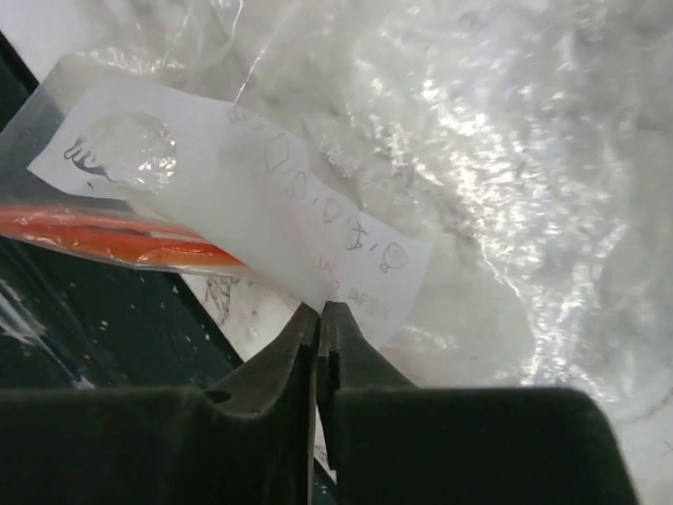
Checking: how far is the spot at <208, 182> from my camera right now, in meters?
0.170 m
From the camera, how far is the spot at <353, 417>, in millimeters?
33 mm
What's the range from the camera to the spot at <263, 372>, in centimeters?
8.7 cm
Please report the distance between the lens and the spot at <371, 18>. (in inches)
6.3 in
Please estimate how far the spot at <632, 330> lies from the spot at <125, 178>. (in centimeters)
22.7 cm
